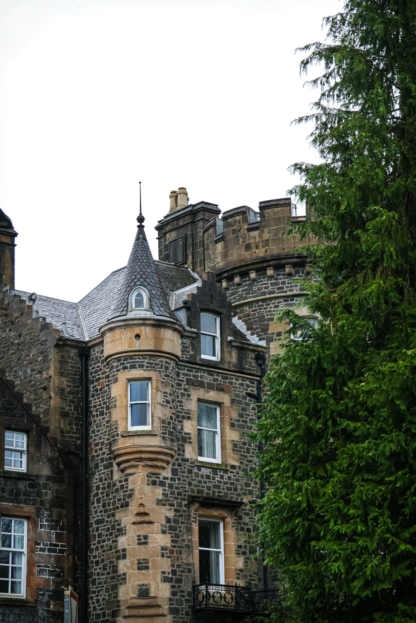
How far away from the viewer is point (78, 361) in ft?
98.7

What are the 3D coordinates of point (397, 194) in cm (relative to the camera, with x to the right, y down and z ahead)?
(374, -230, 2170)

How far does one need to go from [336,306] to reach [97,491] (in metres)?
10.1

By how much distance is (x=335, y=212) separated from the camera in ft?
72.0

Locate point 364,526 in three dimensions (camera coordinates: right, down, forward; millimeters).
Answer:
(2723, 3745, 19172)

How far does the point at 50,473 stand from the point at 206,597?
501 centimetres

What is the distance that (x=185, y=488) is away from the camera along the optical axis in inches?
1110

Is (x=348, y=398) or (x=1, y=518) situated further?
(x=1, y=518)

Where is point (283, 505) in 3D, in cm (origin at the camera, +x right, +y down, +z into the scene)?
(141, 361, 2042)

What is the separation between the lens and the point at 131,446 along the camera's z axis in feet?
90.0

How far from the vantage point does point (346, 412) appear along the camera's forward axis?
68.3ft

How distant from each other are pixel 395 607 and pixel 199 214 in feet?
62.1

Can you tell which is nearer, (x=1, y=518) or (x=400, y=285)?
(x=400, y=285)

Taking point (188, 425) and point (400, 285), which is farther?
point (188, 425)

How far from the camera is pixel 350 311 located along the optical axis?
71.9 ft

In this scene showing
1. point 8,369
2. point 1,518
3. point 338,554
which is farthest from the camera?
point 8,369

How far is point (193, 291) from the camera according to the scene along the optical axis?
103ft

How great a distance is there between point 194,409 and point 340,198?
957 centimetres

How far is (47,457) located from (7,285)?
658 cm

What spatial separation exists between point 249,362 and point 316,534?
1132 centimetres

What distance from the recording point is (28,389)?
30531 mm

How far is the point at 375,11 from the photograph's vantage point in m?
22.9

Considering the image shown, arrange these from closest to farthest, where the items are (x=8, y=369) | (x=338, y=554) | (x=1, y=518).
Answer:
(x=338, y=554), (x=1, y=518), (x=8, y=369)
